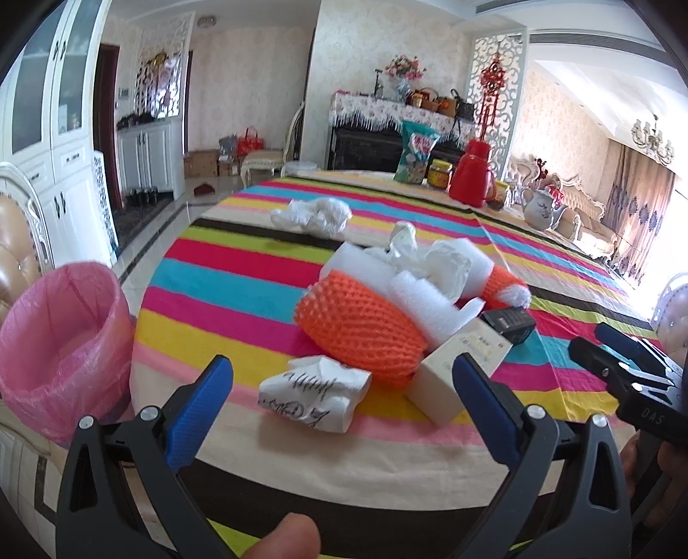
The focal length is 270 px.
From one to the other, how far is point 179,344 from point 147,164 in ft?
10.61

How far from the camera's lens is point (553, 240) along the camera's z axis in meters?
0.73

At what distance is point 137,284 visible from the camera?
53.78 inches

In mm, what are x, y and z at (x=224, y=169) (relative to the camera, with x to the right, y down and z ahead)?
(-1778, -1694, 3425)

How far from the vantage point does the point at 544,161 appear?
2778mm

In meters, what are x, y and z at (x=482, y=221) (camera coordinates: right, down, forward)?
(0.413, -0.183, 0.694)

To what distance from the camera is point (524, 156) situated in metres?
2.79

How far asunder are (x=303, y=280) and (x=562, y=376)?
15.10 inches

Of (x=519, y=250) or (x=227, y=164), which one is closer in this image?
(x=519, y=250)

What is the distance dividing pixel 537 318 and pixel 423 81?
295.4 centimetres

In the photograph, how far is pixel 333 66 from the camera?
2.02 meters

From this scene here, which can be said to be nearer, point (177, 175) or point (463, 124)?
point (463, 124)

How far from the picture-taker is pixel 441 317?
0.23 m

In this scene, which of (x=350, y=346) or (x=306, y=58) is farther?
(x=306, y=58)

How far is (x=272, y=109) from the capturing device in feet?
10.60

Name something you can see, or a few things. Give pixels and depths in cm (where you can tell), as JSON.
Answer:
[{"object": "pink-lined bin", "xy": [65, 344]}, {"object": "orange foam net", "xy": [366, 327]}, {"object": "cream box", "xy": [438, 376], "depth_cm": 18.4}, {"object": "striped tablecloth", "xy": [241, 275], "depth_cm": 33.7}, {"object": "crumpled paper cup", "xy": [314, 394], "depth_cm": 16.9}, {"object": "black box", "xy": [510, 323], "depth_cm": 26.7}]

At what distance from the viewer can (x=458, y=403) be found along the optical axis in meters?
0.17

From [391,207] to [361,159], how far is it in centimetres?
204.8
